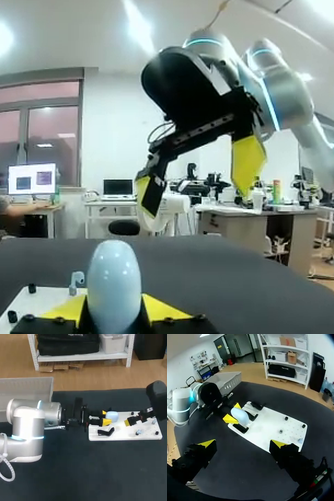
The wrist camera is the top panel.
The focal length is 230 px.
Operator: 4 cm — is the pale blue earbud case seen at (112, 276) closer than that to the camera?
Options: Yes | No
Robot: No
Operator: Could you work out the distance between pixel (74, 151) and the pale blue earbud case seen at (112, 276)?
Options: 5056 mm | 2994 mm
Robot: 2994 mm
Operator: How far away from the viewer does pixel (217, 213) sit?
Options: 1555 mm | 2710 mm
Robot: 1555 mm
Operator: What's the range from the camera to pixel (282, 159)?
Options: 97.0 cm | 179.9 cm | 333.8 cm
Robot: 333.8 cm
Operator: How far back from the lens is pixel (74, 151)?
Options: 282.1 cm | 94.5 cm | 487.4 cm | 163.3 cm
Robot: 282.1 cm
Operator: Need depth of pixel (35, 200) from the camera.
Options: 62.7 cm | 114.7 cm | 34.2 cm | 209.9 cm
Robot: 209.9 cm
